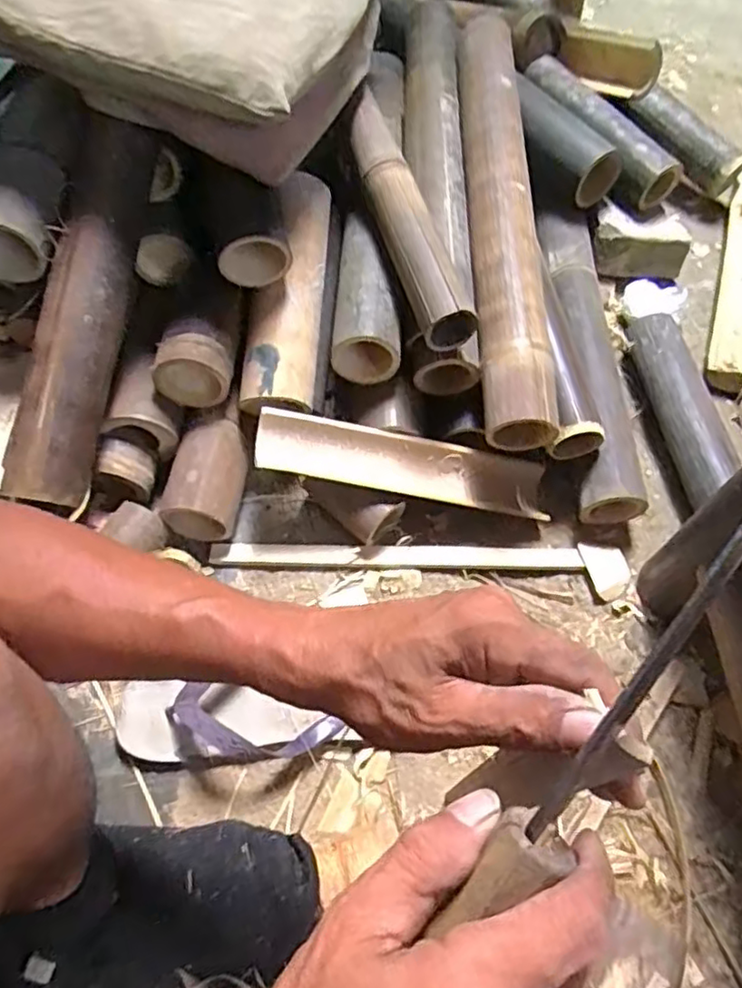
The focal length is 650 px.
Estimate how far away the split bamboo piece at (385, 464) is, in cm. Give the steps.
Edge pixels: (257, 437), (538, 489)
True span ~ 28.6 cm
Apparent span = sqrt((538 - 257)**2 + (489 - 437)**2) = 286 px
Distance = focal length * true span / apparent span = 650 * 28.6 / 286 = 65.0 cm
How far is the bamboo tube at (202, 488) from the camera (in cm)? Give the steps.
Edge pixels: (223, 417), (189, 540)
True span ~ 12.5 cm
Apparent span = sqrt((223 - 189)**2 + (540 - 417)**2) = 128 px
Distance = focal length * true span / apparent span = 650 * 12.5 / 128 = 63.5 cm
